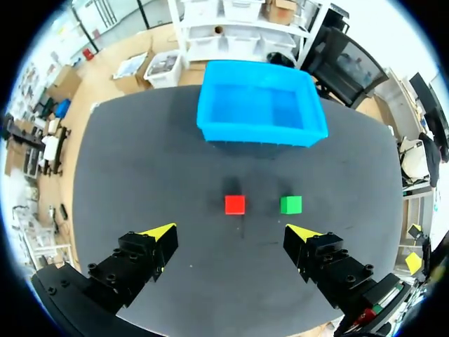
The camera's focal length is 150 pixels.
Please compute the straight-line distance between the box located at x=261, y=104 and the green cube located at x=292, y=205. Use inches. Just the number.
8.6
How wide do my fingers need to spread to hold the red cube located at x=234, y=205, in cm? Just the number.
3.2
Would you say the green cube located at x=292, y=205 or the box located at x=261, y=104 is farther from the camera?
box
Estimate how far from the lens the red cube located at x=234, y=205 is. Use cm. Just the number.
23.1
